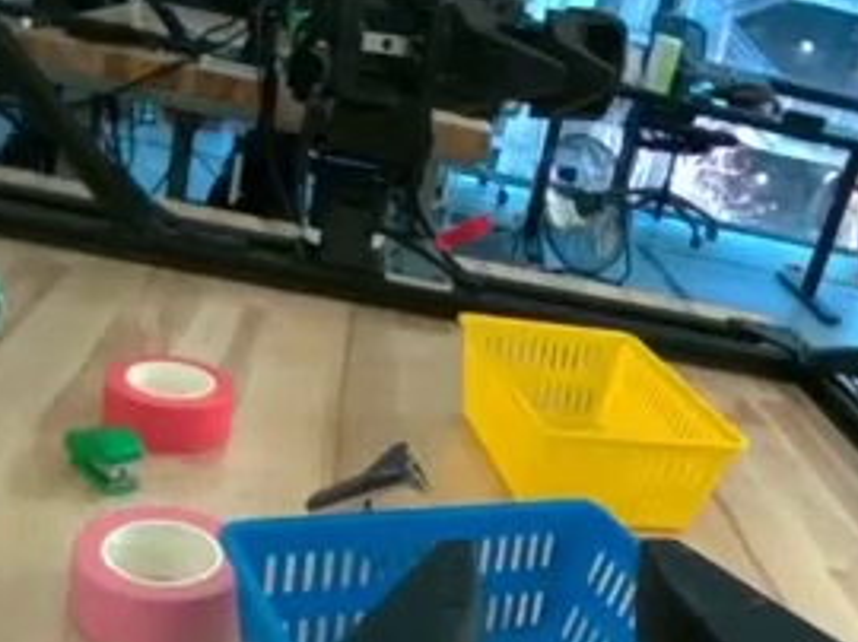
**If the camera rolled a half turn around its lens axis, which side of the image would the red roll at (x=173, y=395) be on, right or left?
Options: right | left**
right

**From the camera's own point of view, is the red roll at (x=173, y=395) toward its right or left?
Options: left | right**
left

